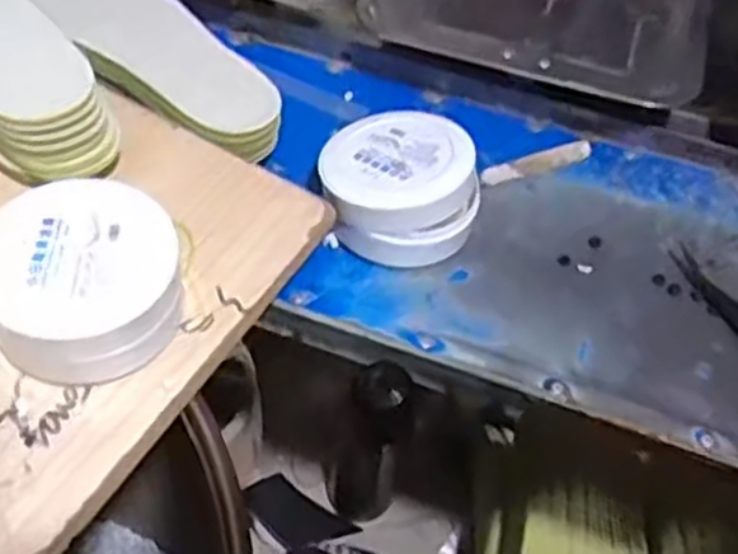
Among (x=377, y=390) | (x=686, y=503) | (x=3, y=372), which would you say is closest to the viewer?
(x=3, y=372)

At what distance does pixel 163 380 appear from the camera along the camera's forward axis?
461 mm

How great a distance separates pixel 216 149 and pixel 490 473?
60.5 centimetres

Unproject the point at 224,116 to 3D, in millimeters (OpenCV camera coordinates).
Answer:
(-103, -114, 609)

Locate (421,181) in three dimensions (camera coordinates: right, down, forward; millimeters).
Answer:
(33, -61, 552)

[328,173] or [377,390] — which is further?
[377,390]

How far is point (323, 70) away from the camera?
72.3 cm

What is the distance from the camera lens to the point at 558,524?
0.84m

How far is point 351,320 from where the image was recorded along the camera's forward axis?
550 mm

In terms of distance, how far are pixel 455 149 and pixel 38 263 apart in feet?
0.91

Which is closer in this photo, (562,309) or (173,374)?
(173,374)

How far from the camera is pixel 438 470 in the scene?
3.539ft

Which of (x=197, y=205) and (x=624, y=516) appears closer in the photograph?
(x=197, y=205)

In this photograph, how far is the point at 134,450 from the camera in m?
0.44

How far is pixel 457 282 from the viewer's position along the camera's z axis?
0.58 metres

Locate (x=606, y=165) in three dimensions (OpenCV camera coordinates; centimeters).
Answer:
(18.4, -8.6, 67.1)

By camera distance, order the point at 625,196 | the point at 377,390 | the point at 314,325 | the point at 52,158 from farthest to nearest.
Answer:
the point at 377,390 → the point at 625,196 → the point at 314,325 → the point at 52,158

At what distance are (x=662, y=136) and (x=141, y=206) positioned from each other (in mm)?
412

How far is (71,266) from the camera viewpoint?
0.43 meters

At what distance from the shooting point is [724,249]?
624 millimetres

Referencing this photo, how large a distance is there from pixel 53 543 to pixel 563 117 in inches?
19.00

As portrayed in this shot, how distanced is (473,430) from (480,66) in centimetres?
50.0

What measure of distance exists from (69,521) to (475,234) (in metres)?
0.33
